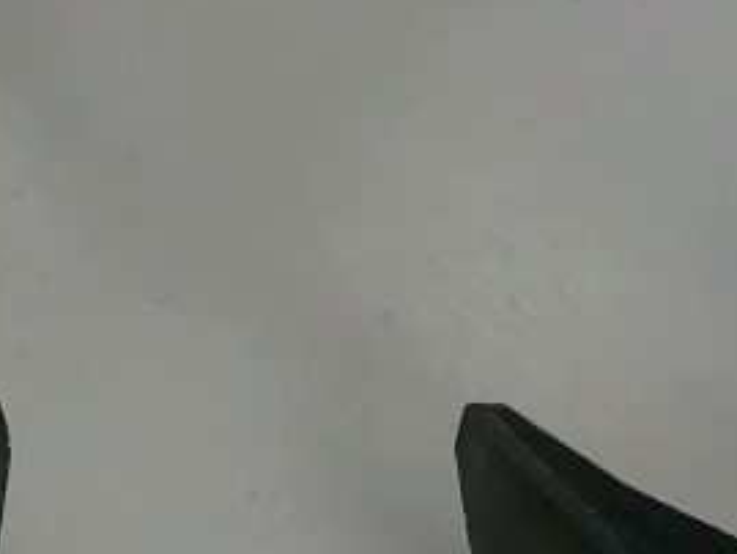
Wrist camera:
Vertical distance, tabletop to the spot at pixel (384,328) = 0.0 inches
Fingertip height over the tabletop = 6.3 inches
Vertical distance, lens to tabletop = 11.5 inches
